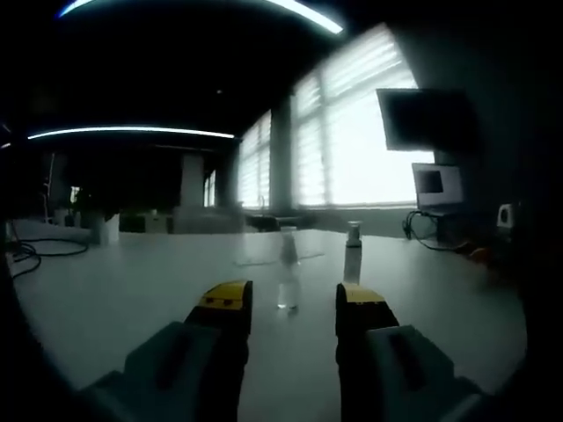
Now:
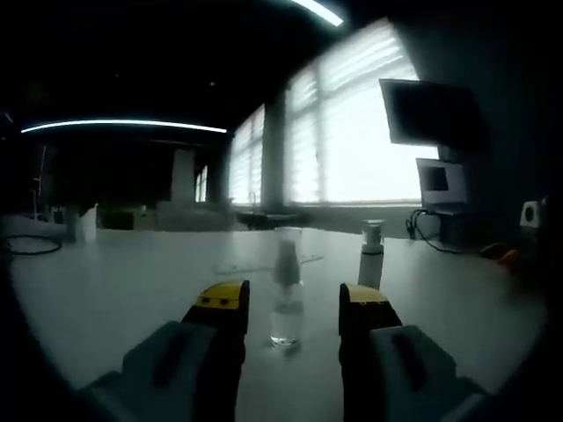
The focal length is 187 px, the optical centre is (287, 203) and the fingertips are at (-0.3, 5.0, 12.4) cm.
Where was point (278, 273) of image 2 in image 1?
[281, 271]
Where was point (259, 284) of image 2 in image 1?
[263, 284]
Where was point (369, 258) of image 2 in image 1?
[351, 252]
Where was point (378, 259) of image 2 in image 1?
[357, 253]
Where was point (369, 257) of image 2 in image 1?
[351, 251]
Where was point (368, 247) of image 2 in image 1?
[350, 242]
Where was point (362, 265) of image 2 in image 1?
[346, 260]
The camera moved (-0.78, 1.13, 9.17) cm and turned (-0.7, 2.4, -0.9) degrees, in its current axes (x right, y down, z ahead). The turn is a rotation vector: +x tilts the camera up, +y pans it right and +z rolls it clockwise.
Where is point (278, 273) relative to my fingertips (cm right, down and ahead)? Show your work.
Same point in image 1: (281, 271)
Lens distortion: small
Corrected for the turn = (281, 271) rotated by (0.7, -2.4, 0.9) degrees = (272, 268)
Shift in x = 272 - 278 = -6 px, too small to triangulate
Estimated depth ≈ 14.5 cm
Right of the camera ≈ -0.7 cm
Down from the camera ≈ 5.7 cm
From the fingertips = (right, down, depth) - fingertips = (-0.7, 5.7, 14.5) - (-0.3, 5.0, 12.4) = (-0.4, 0.7, 2.1) cm
Would the fingertips close on that exact spot? no
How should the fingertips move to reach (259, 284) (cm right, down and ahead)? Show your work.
Same point in image 1: (263, 284)
Lens distortion: small
Corrected for the turn = (263, 284) rotated by (0.7, -2.4, 0.9) degrees = (254, 281)
Shift in x = 254 - 259 = -5 px, too small to triangulate
Estimated depth ≈ 31.4 cm
Right of the camera ≈ -5.1 cm
Down from the camera ≈ 14.6 cm
From the fingertips = (right, down, depth) - fingertips = (-5.1, 14.6, 31.4) - (-0.3, 5.0, 12.4) = (-4.8, 9.6, 19.0) cm
Would the fingertips close on that exact spot? no
